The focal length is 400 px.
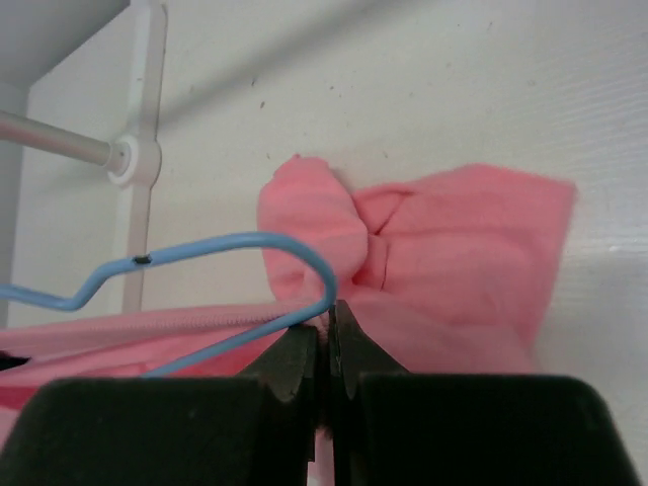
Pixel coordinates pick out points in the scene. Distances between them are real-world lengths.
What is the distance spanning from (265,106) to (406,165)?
14.5cm

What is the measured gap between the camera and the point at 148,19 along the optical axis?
16.80 inches

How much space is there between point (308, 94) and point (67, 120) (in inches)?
17.91

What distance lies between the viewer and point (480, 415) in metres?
0.032

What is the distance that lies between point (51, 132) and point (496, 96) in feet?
1.181

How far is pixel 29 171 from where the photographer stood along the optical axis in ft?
2.104

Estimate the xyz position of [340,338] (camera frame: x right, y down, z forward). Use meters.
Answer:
(0.003, 0.023, 0.101)

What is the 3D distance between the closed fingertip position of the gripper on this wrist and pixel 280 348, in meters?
0.054

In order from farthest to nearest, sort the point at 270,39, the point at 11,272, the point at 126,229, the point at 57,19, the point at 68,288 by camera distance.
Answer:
1. the point at 11,272
2. the point at 57,19
3. the point at 68,288
4. the point at 126,229
5. the point at 270,39

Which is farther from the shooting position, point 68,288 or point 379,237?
point 68,288

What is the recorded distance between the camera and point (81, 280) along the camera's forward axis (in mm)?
488

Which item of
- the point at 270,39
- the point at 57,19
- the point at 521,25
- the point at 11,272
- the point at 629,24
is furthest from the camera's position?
the point at 11,272

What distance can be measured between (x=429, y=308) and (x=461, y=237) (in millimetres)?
42

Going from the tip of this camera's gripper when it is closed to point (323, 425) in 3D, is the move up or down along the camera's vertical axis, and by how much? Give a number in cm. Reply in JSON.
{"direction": "down", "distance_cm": 2.1}

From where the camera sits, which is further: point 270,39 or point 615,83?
point 270,39

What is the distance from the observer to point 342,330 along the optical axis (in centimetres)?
10.7

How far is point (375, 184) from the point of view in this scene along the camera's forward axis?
10.17 inches

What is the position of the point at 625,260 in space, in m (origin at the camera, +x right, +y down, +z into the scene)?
(0.133, 0.007, 0.177)

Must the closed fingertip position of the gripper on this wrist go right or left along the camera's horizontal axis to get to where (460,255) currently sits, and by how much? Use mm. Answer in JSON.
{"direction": "right", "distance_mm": 72}

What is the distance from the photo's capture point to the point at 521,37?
215mm

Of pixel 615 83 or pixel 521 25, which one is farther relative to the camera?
pixel 521 25

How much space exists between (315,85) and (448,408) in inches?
11.78

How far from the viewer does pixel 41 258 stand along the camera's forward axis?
22.49 inches

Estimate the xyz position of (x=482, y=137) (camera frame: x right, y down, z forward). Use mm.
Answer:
(86, -60, 221)

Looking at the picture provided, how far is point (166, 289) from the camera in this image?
380 mm

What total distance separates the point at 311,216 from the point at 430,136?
87mm

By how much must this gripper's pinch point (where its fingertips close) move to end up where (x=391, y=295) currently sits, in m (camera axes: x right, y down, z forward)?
(0.038, 0.005, 0.083)
